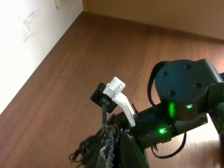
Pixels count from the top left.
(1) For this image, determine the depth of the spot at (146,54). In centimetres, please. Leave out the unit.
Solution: 73.0
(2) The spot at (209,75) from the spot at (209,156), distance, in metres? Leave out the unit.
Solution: 0.434
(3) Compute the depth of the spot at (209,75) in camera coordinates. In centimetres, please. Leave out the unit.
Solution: 16.5
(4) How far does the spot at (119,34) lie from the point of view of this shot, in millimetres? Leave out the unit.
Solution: 812
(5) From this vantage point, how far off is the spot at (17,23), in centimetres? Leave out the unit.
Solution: 52.6
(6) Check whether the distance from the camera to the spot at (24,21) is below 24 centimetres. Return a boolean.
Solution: false
